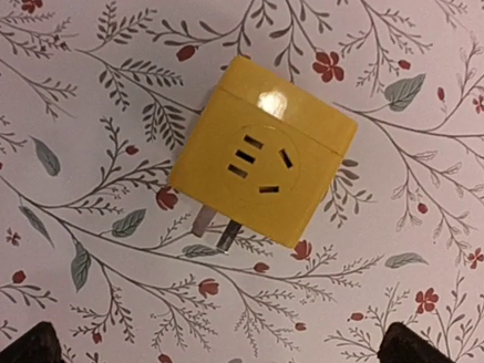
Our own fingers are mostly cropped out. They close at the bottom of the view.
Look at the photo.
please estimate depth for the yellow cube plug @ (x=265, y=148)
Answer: It's about 14 centimetres away.
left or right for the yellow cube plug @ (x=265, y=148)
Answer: Right, judging by the image.
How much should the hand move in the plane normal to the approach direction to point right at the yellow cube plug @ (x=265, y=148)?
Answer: It's 2 centimetres right and 3 centimetres up.
